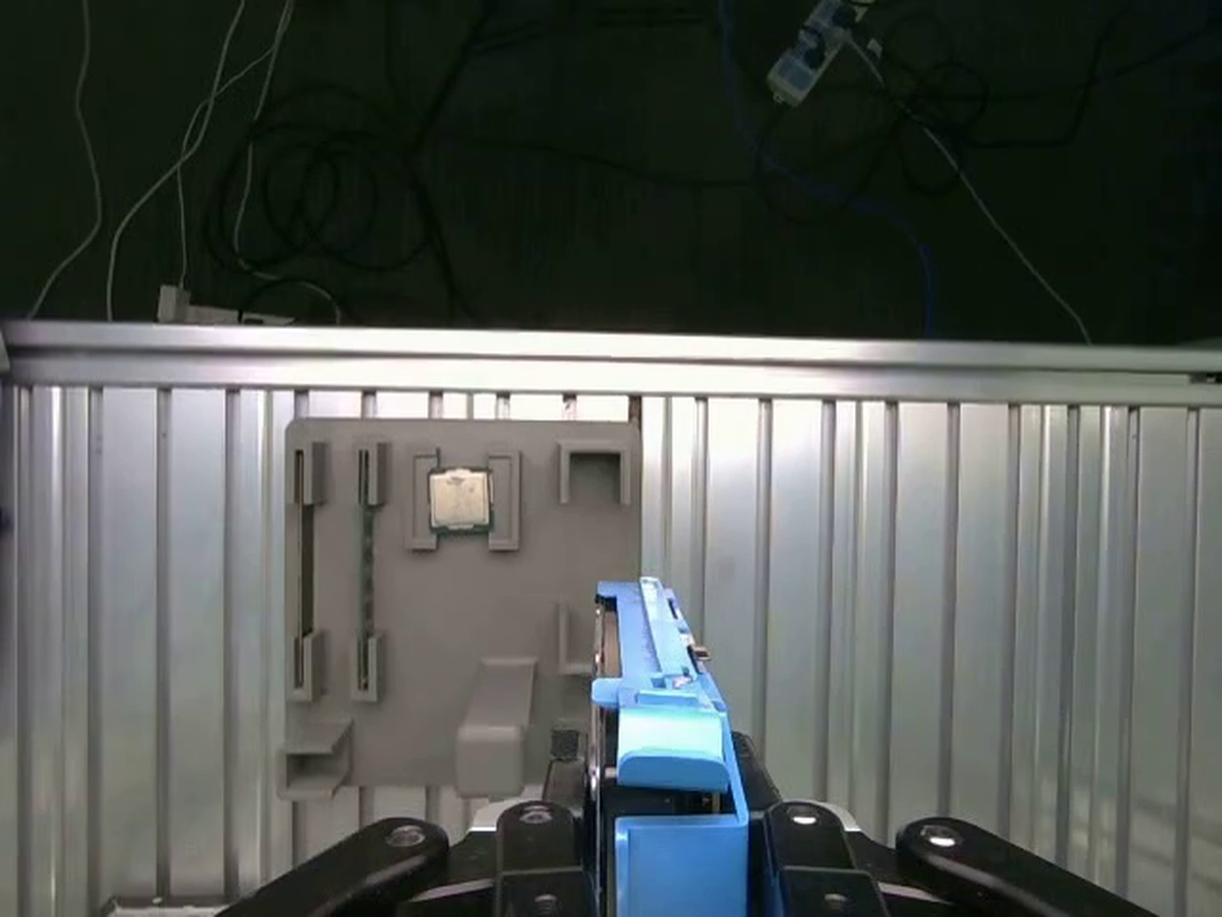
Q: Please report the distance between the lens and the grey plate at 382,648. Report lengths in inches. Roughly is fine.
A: 17
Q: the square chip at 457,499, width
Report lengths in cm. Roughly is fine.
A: 3
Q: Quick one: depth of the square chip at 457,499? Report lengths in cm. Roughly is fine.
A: 43
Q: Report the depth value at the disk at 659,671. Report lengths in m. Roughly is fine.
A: 0.15
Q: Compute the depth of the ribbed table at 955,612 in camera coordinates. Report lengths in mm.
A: 474
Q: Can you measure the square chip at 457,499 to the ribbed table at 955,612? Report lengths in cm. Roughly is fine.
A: 32
